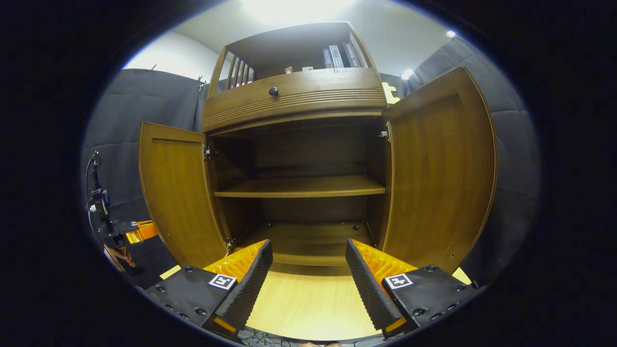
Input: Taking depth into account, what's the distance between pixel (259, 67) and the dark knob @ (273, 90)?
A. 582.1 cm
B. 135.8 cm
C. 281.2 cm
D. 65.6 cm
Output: D
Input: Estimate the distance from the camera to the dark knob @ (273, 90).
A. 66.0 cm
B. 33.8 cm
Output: B
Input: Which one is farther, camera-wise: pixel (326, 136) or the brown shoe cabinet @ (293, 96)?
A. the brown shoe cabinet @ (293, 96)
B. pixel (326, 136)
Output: B
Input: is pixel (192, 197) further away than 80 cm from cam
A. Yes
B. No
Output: B
